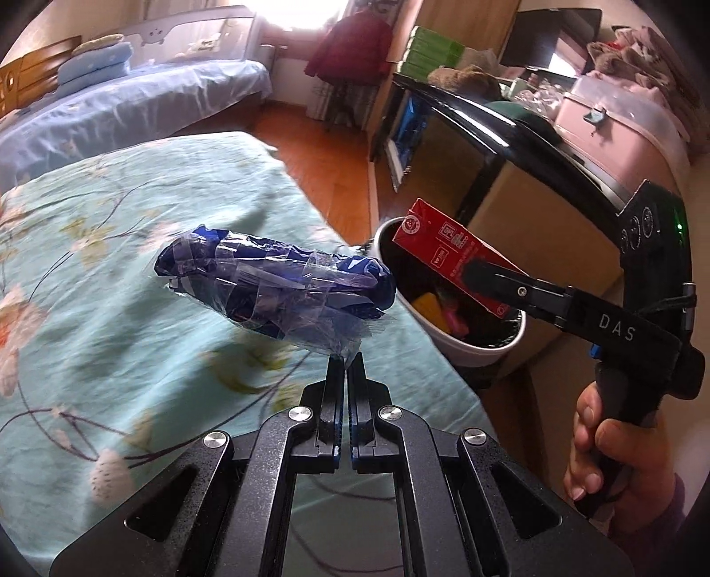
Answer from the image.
For this image, determine the depth of the surface at x=270, y=194. Use millimetres. Answer in JSON. Answer: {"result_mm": 246}
What's the z-distance of the surface at x=431, y=316 from the camera? Use millimetres. Answer in JSON. Answer: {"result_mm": 335}
Estimate the distance between the camera and the surface at x=112, y=268. Use millimetres. Answer in JSON. Answer: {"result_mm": 151}
